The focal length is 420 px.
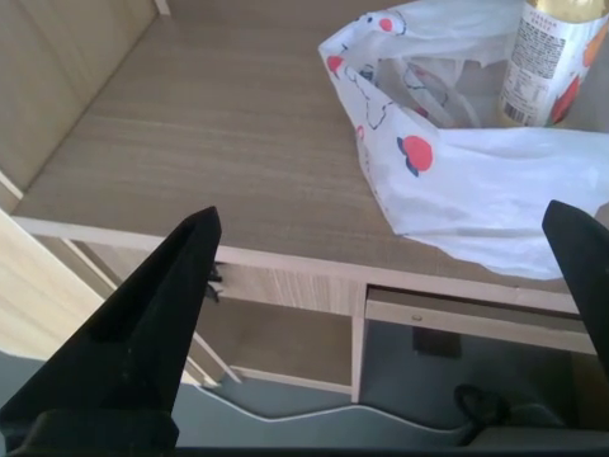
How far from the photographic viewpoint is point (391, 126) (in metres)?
0.300

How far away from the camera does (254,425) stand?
93.0cm

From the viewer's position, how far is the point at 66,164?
0.434 meters

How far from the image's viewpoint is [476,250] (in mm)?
306

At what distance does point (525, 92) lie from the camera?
0.372m

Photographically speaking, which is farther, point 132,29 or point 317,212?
point 132,29

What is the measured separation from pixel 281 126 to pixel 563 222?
358 mm

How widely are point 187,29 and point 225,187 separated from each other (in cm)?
27.8

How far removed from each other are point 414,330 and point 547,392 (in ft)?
1.081

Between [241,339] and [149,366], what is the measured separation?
2.851 feet

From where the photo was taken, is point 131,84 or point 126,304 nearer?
point 126,304

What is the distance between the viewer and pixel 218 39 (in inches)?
21.28

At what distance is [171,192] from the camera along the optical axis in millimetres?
402

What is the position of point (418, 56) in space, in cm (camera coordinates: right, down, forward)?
(12.4, -18.5, 44.5)

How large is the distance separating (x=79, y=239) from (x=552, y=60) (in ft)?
1.470

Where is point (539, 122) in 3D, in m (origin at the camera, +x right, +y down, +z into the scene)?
(0.228, -0.102, 0.386)

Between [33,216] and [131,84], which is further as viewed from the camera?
[131,84]

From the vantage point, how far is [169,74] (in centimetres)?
50.4

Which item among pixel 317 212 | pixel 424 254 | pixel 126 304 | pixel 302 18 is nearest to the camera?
pixel 126 304

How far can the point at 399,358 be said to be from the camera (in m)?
0.987

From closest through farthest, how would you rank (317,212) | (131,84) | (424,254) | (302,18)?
(424,254)
(317,212)
(131,84)
(302,18)

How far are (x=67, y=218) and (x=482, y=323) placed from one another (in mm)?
416

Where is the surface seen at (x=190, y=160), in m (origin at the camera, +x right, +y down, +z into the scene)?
(-0.109, -0.065, 0.423)
